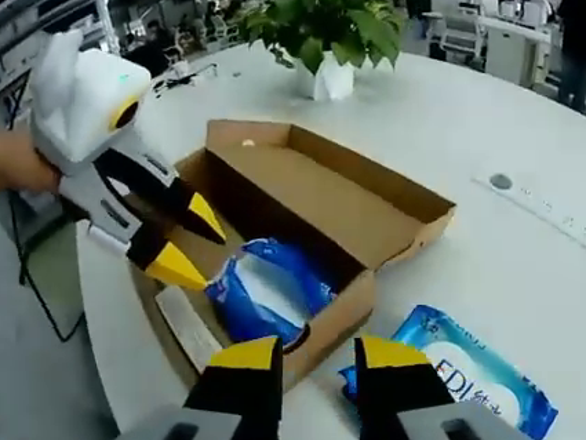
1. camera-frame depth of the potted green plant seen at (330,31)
About 49.7 centimeters.
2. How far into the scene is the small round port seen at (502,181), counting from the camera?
It's about 36.5 centimeters away.
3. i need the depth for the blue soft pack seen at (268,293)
Its depth is about 24.5 centimeters.
